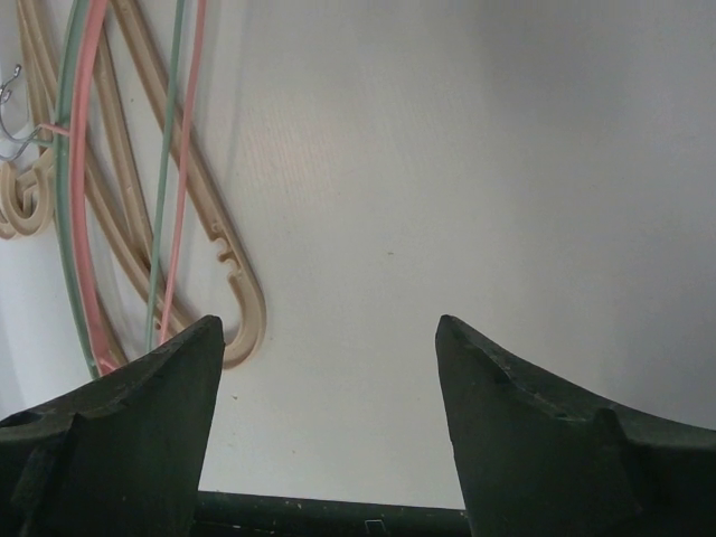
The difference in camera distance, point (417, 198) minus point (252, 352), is -2.4 in.
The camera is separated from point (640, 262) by 7.8 in.
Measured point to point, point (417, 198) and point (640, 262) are 3.9 in apart.
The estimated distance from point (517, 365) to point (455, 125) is 5.9 in.
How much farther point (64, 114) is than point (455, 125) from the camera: 5.0 in.
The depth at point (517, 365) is 4.0 in.
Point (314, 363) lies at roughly 11.2 in from the camera.
